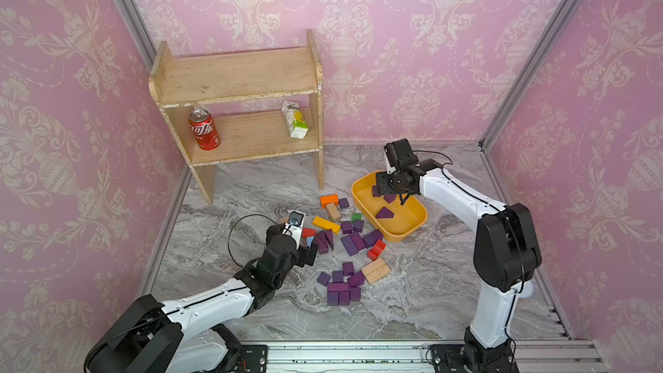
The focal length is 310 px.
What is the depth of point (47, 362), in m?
0.617
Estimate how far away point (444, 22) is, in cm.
89.2
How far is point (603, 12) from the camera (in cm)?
75.4
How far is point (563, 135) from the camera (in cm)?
87.9
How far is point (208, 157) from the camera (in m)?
0.906
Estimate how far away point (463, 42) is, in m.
0.938
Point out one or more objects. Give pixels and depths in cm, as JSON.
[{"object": "red cola can on shelf", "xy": [201, 125], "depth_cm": 83.9}, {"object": "green white juice carton", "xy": [294, 119], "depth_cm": 92.4}, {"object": "purple brick cluster bottom", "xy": [343, 289], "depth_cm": 85.6}, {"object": "tan wood brick upright", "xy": [335, 215], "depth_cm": 99.3}, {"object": "wooden two-tier shelf", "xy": [244, 136], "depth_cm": 95.9}]
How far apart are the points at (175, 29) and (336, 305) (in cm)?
92.5
